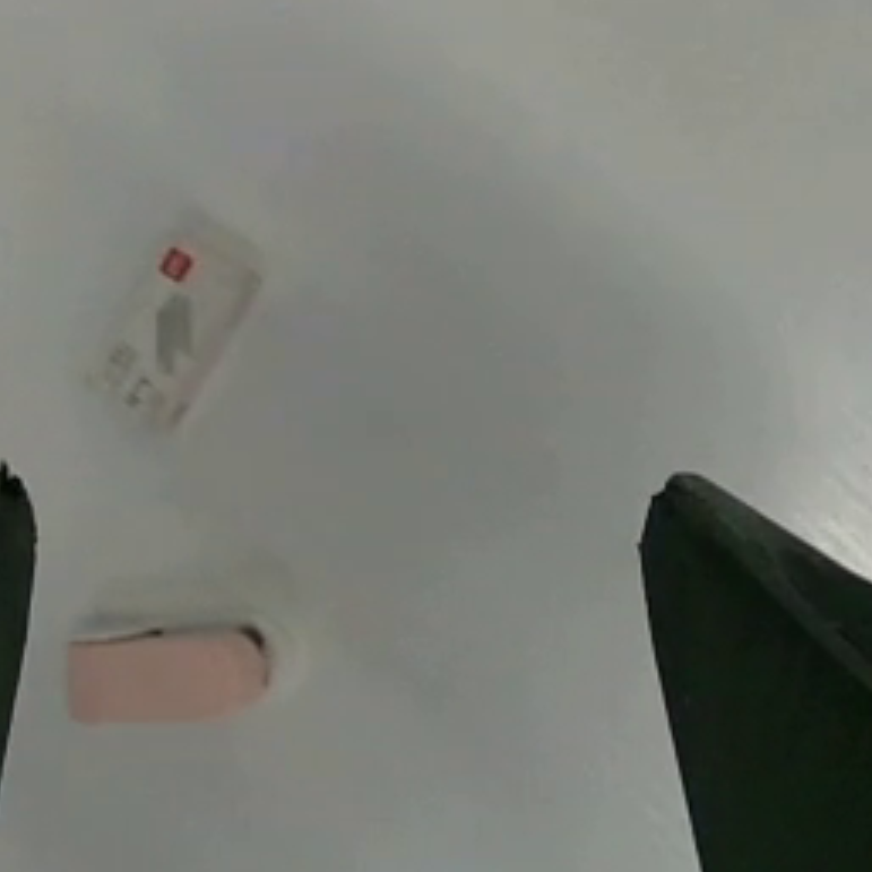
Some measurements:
1. Which way should someone move the whitish eraser at (178, 320) so it appears centred left-to-right in the photo, with the camera unchanged?
right
2. Looking at this image, is the pink eraser at (167, 673) too wide for a gripper whose fingers open to 1.3 cm? (Y/N)
Y
3. Please say which way the pink eraser at (167, 673) must be moved horizontally for it to be centred in this photo.
right
4. Up or down: where is the whitish eraser at (178, 320) in the image relative to the pink eraser at (167, 673)?
up
